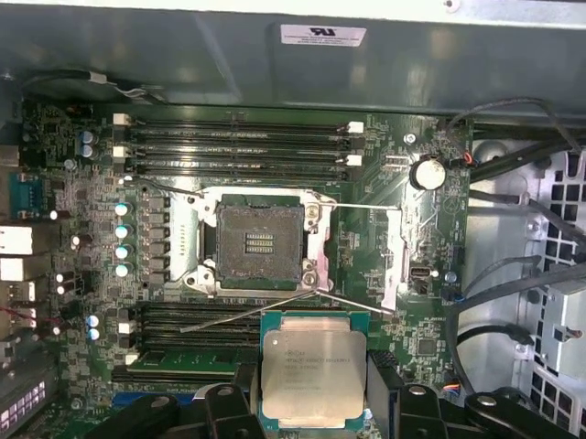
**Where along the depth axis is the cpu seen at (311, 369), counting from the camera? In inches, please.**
5.7

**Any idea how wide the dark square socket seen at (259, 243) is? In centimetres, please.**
5.8

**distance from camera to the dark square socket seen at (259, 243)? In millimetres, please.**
250

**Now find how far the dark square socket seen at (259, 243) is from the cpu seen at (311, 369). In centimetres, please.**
11.8

